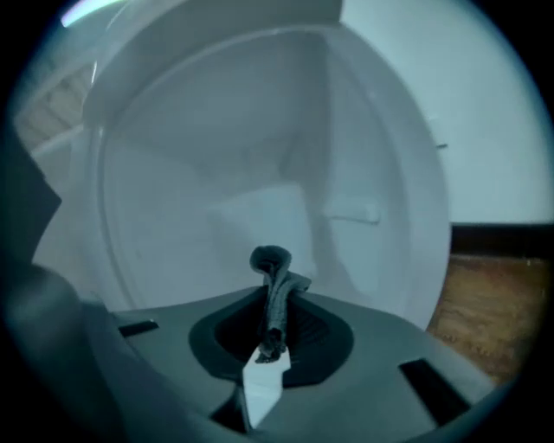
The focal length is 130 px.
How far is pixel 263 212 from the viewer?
0.216 m

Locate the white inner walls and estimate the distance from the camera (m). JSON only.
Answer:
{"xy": [241, 173], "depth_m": 0.210}

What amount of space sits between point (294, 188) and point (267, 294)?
0.546 feet

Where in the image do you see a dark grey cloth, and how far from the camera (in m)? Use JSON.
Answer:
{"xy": [277, 281], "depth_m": 0.100}

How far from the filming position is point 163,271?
190mm

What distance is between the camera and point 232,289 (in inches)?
8.19

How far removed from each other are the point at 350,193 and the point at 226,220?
0.740ft

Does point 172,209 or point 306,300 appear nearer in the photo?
point 306,300

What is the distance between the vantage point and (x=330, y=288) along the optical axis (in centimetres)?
21.3

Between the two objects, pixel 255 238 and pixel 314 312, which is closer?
pixel 314 312

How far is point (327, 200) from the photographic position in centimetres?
21.3

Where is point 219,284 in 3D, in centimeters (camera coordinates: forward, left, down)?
(20.7, 10.4, 11.4)

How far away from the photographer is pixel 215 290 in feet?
0.673

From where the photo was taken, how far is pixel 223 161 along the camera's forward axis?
8.06 inches

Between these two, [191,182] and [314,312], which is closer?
[314,312]

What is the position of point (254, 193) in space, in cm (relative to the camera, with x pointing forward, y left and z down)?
(21.4, 3.8, -4.5)

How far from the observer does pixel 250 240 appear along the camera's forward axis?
216 millimetres

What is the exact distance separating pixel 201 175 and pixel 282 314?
236 mm

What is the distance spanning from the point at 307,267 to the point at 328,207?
11.2 cm
